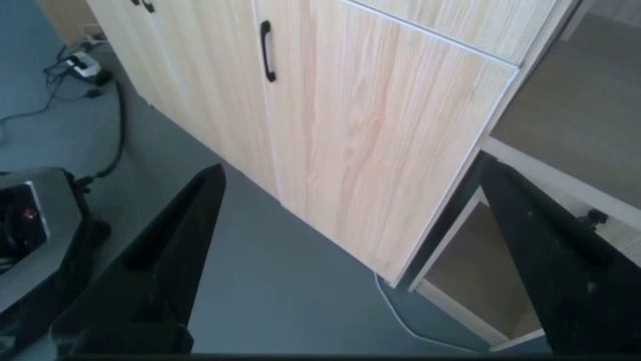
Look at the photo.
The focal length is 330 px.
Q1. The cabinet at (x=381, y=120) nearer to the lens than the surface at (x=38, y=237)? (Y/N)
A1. Y

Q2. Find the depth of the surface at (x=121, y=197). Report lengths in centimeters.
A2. Somewhere near 118.9 centimetres.

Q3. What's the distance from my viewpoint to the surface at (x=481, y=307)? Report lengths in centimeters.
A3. It's 90.7 centimetres away.

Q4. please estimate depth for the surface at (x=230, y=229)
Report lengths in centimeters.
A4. Looks like 113.1 centimetres.

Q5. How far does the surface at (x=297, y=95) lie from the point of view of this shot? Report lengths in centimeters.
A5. Around 66.4 centimetres.

